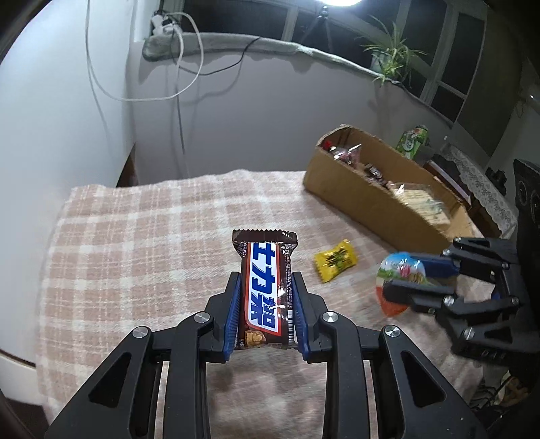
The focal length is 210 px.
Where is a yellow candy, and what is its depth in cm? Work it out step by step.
Position in the image: (335, 260)
Edge pixels: (330, 249), (341, 272)
Size in the image = √((341 - 330)² + (272 - 249)²) = 25 px
True size ≈ 2.4 cm
Distance = focal length × true size / size in the image = 210 × 2.4 / 25 = 20.2 cm
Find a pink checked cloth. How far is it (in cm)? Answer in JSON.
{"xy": [152, 236], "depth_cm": 17.5}
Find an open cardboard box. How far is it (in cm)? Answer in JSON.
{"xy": [368, 199], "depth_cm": 20.9}
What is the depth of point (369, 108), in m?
0.65
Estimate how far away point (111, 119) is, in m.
0.32
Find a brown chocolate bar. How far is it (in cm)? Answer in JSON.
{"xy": [265, 287], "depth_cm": 10.4}
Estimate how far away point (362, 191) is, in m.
0.21
